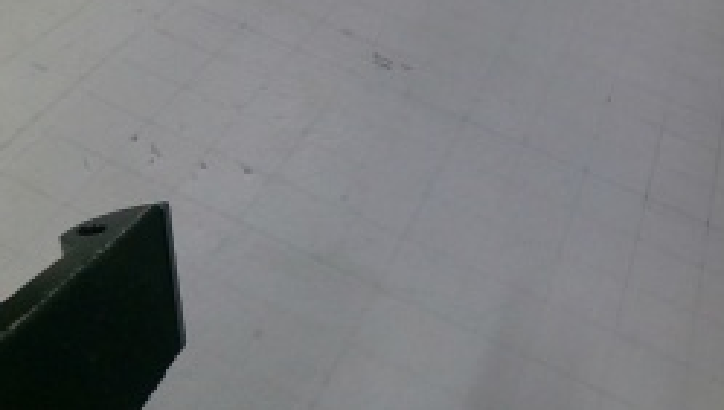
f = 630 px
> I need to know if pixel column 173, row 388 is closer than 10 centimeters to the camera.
No
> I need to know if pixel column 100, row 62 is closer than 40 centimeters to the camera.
Yes
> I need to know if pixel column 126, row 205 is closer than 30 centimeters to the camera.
Yes
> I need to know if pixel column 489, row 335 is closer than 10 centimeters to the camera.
No
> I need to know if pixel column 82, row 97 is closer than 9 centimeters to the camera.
No
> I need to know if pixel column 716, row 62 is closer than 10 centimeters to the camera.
No
